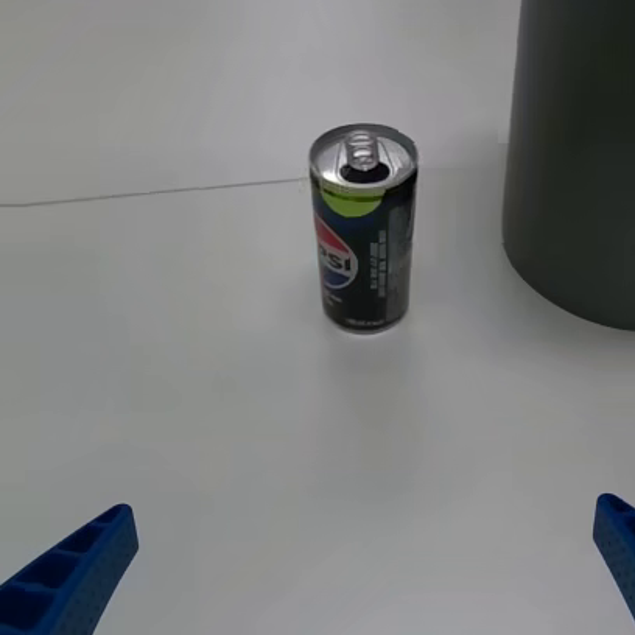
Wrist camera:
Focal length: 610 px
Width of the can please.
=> 2.0 inches
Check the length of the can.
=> 4.5 inches
